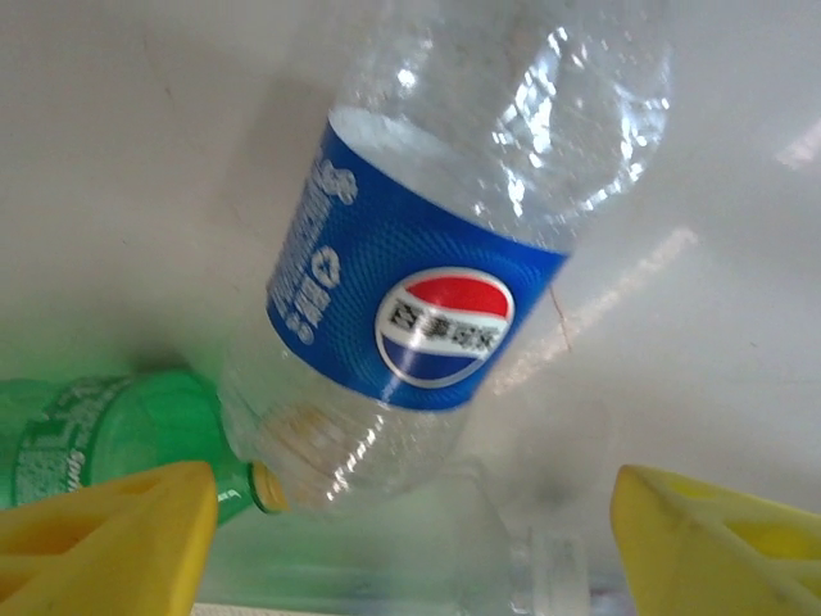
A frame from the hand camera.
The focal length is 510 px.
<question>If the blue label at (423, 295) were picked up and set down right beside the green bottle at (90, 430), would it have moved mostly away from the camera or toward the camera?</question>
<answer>away from the camera</answer>
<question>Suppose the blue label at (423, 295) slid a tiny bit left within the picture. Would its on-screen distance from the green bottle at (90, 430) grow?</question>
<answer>no</answer>
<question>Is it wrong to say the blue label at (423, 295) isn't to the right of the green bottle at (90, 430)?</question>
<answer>yes</answer>
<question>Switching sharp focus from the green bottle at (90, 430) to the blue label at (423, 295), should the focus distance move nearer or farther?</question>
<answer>nearer</answer>
